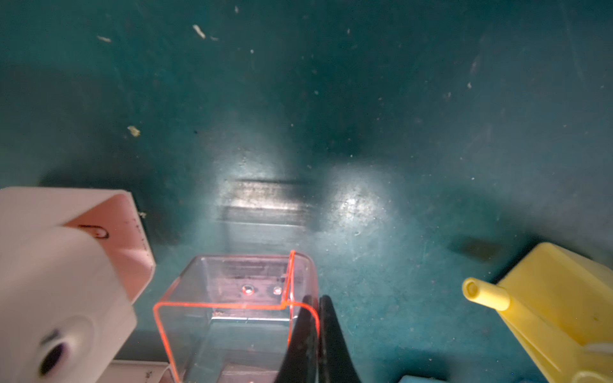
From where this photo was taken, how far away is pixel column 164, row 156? about 4.0 in
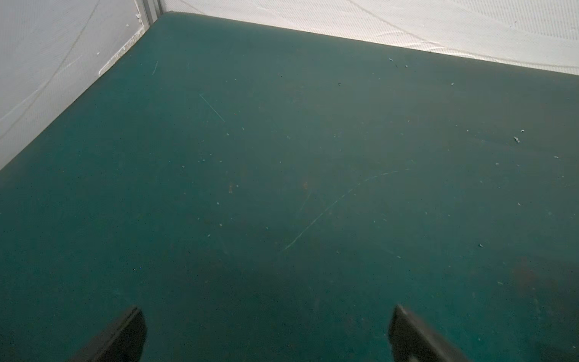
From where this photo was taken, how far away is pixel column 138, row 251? about 6.6 in
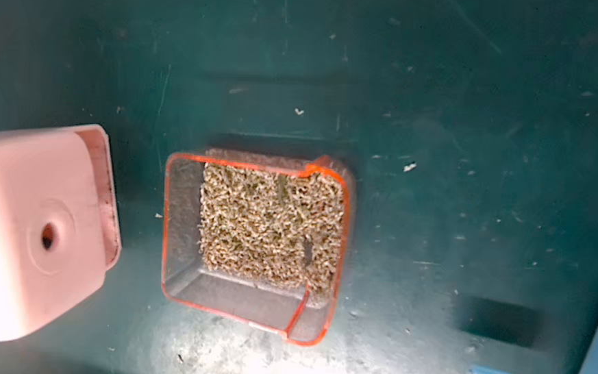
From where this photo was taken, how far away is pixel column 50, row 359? about 8.2 in
